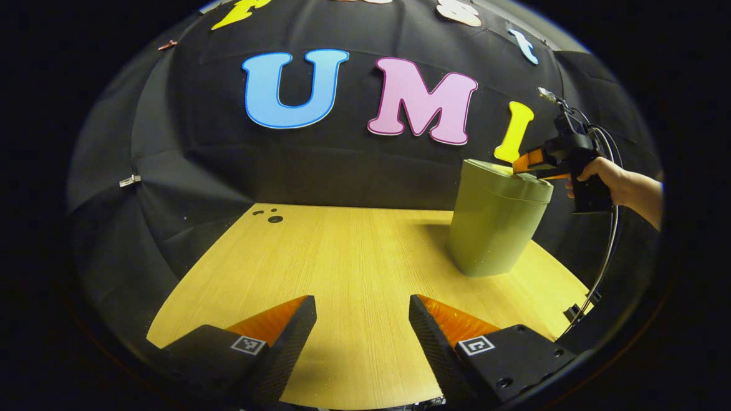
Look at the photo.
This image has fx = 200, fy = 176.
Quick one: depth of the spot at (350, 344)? ~24.7 centimeters.
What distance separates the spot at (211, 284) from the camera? ~30.8 centimeters.
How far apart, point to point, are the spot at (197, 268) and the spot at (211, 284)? ~8.8 centimeters.
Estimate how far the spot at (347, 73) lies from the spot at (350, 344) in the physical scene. ~74.1 centimeters.
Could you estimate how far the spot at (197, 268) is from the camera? ~34.1 centimeters.
